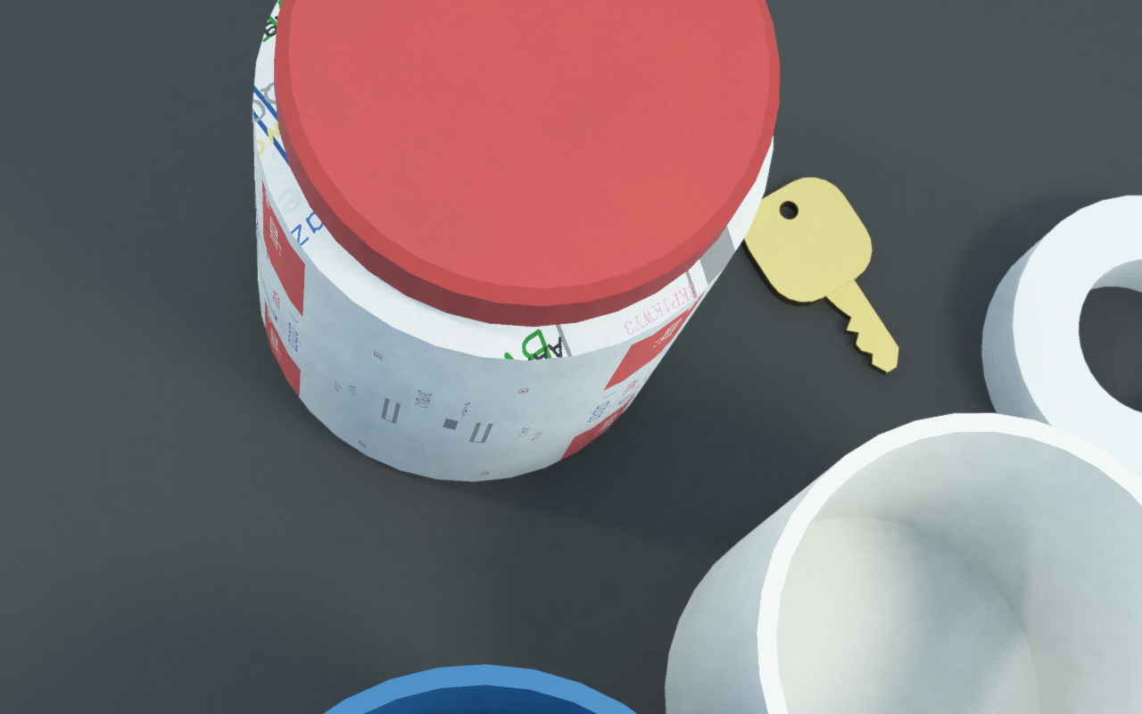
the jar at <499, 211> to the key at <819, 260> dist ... 14.1 centimetres
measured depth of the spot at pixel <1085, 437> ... 40.6 centimetres
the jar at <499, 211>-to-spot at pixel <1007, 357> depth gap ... 11.6 centimetres
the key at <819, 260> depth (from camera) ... 42.4 centimetres
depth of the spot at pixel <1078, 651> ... 38.6 centimetres
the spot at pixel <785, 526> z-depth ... 33.0 centimetres
